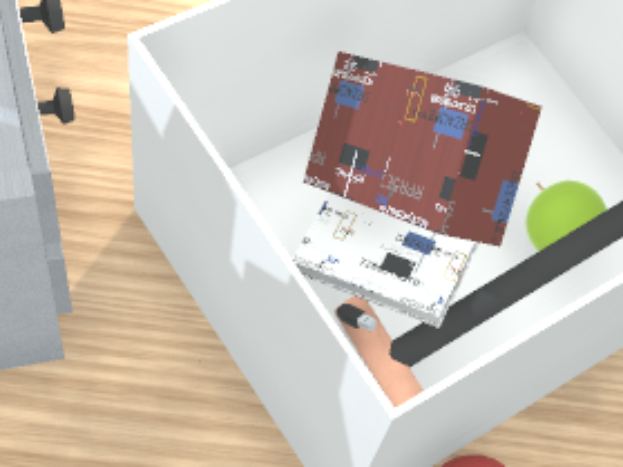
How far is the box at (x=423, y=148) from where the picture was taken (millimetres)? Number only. 811
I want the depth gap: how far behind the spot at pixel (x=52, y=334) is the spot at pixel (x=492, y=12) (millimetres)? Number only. 173
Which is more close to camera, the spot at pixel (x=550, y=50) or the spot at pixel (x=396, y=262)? spot at pixel (x=396, y=262)
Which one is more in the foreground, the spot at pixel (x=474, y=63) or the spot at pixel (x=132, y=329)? spot at pixel (x=132, y=329)
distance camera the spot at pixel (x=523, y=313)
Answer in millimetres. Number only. 967
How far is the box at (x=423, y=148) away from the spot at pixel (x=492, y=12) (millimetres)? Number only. 278
